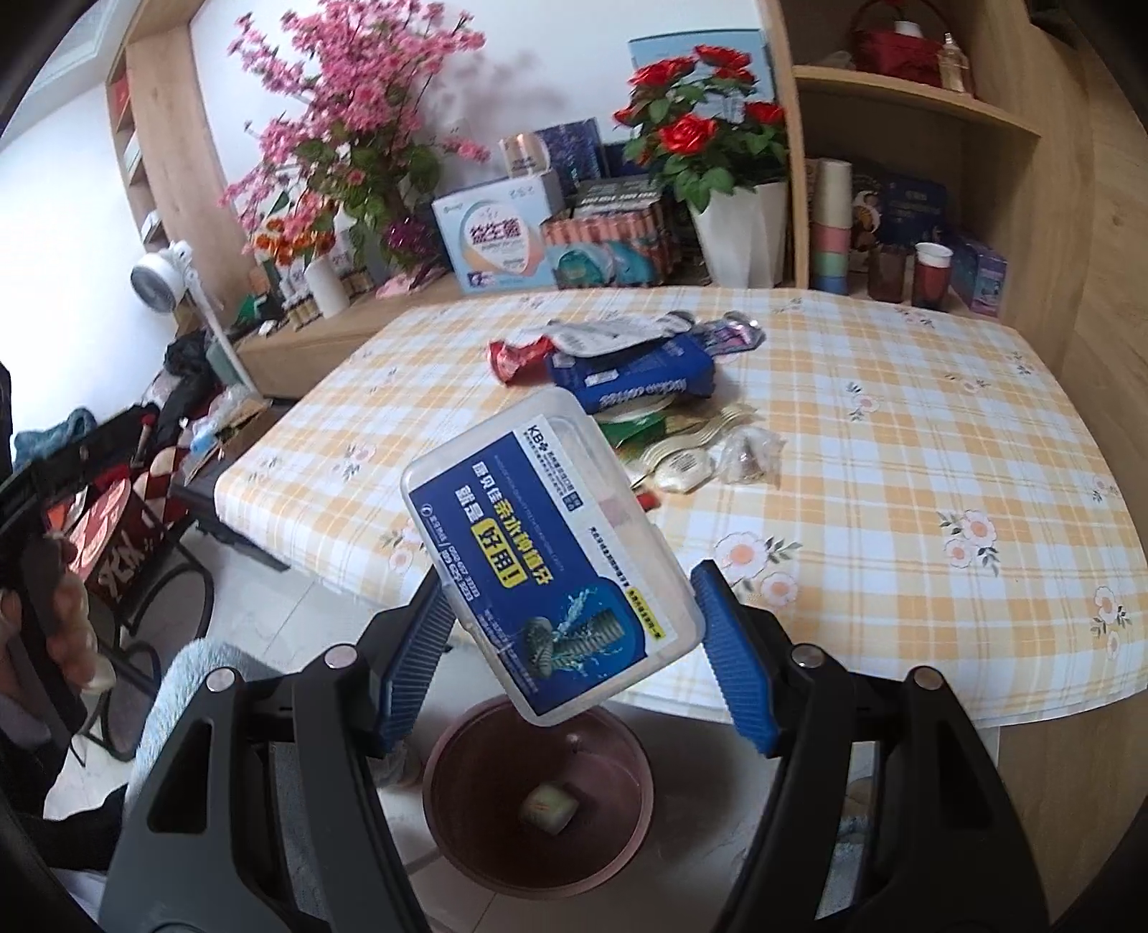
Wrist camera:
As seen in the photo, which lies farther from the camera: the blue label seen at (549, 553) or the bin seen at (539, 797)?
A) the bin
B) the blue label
A) the bin
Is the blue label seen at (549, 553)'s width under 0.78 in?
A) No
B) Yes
A) No
